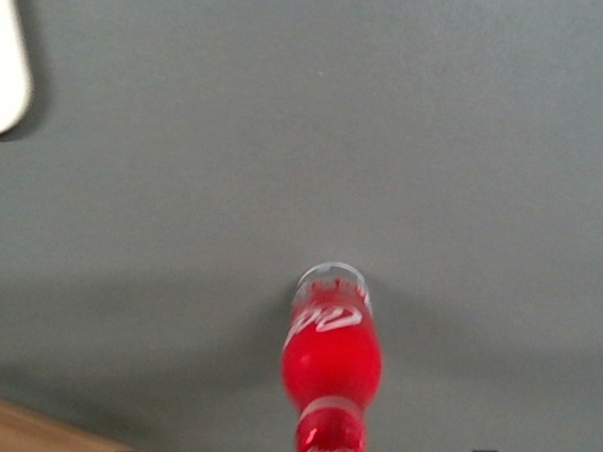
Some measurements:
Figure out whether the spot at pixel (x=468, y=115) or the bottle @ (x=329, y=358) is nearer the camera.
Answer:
The bottle @ (x=329, y=358)
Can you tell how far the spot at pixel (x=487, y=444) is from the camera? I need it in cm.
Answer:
About 40.6 centimeters
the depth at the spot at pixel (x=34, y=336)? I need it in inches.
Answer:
About 15.6 inches
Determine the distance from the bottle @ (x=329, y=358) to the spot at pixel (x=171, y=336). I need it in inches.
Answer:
About 6.6 inches
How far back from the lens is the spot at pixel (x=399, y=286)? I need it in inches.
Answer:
About 15.2 inches
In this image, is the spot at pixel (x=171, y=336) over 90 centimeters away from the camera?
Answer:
No
